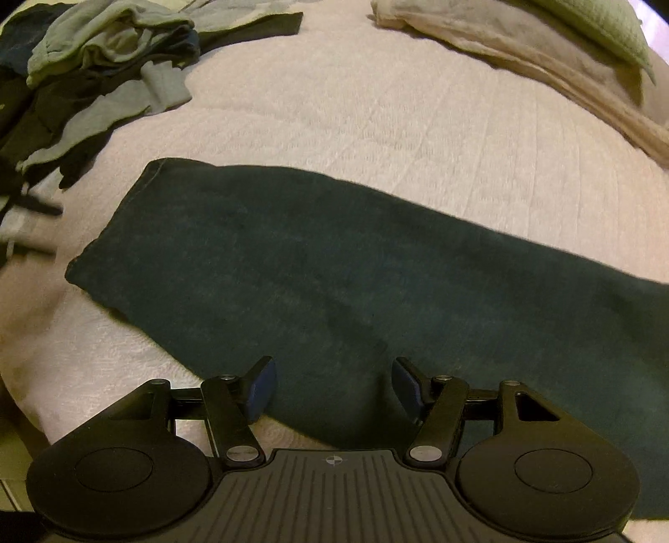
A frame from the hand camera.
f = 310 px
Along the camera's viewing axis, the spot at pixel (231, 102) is 318 mm out.
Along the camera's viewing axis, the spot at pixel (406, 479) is 51 mm out.
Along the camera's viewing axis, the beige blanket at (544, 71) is 345 mm out.
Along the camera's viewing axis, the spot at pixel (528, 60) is 349 mm out.
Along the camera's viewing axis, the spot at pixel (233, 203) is 230 mm out.
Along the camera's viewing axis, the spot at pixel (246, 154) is 277 mm out.
